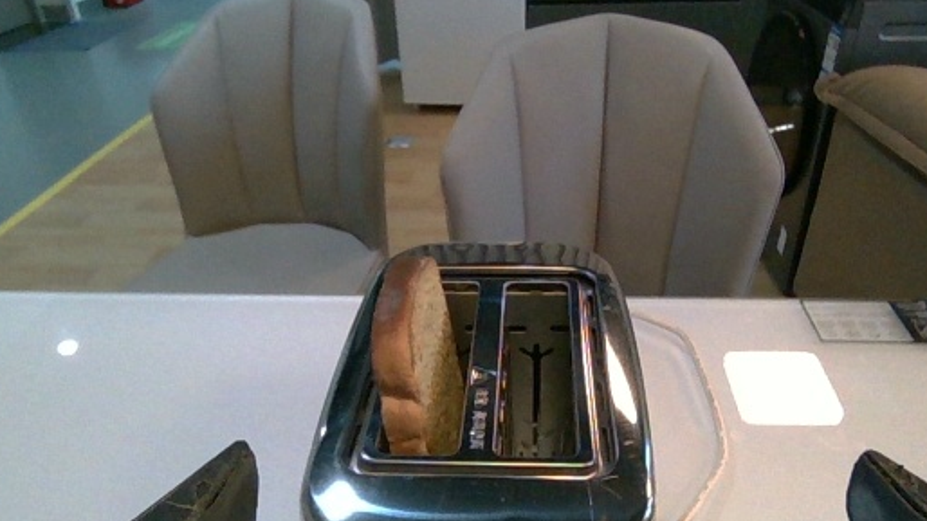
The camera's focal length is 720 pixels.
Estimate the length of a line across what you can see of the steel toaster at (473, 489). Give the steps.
Actual span ≈ 14.5 cm
Edges: (303, 489), (651, 489)
Apparent span = 651 - 303 = 348 px
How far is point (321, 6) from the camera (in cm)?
133.3
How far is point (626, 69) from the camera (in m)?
1.09
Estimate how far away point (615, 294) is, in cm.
42.2
